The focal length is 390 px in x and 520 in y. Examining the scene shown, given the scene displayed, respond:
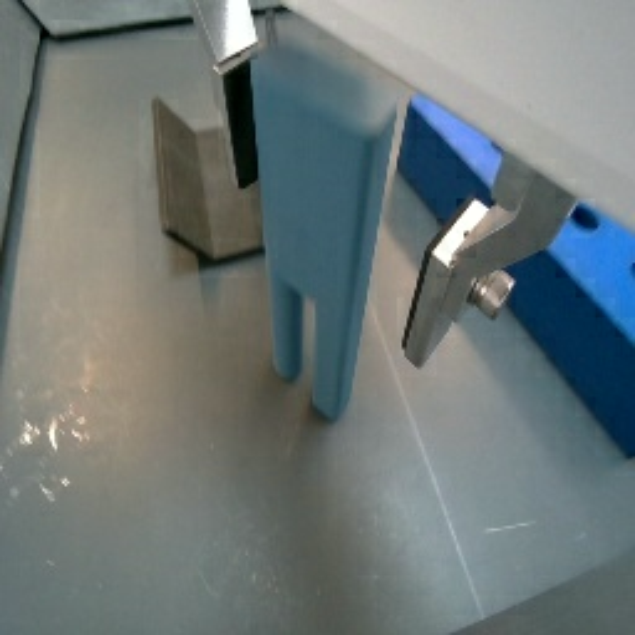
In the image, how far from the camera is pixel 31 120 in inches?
14.13

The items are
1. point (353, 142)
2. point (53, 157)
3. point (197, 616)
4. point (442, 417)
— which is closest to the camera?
point (353, 142)

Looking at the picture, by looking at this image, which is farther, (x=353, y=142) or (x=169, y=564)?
(x=169, y=564)

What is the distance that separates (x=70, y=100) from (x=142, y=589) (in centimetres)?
35.3

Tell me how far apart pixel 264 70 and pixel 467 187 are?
19.3cm

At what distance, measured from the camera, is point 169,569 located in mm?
196

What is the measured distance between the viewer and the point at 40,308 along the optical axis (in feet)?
0.869

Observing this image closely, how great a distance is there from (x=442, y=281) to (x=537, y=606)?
5.93 inches

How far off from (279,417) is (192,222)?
12.5 centimetres

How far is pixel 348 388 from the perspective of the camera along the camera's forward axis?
221 millimetres

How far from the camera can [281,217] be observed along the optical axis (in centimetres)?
16.0

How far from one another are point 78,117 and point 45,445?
0.250 metres

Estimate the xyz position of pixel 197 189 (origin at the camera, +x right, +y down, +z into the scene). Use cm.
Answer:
(-8.9, -7.5, 30.3)

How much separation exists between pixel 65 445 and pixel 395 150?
30.5 cm

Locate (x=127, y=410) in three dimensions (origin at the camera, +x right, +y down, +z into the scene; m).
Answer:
(-0.111, 0.042, 0.233)

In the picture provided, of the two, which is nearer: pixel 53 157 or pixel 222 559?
pixel 222 559

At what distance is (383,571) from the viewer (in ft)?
0.646

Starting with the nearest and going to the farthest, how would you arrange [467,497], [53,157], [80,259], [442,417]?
[467,497] → [442,417] → [80,259] → [53,157]

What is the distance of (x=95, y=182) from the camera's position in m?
0.323

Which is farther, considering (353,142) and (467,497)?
(467,497)

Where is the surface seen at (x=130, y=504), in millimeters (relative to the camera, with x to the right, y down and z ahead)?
(-98, 77, 209)

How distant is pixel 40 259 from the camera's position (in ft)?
0.933

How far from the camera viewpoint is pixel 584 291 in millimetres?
219
